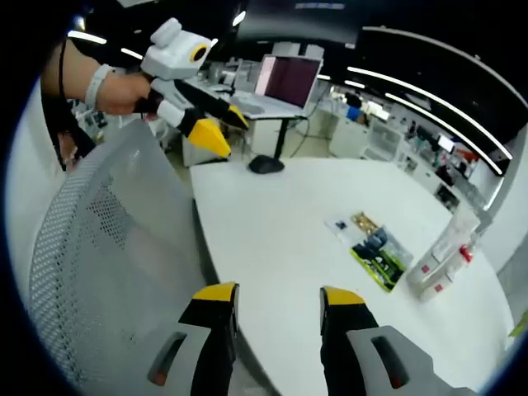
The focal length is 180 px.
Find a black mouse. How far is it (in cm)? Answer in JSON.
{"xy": [262, 164], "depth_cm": 45.2}
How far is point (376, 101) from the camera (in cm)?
410.9
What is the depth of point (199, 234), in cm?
29.8
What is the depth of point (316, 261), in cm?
27.2
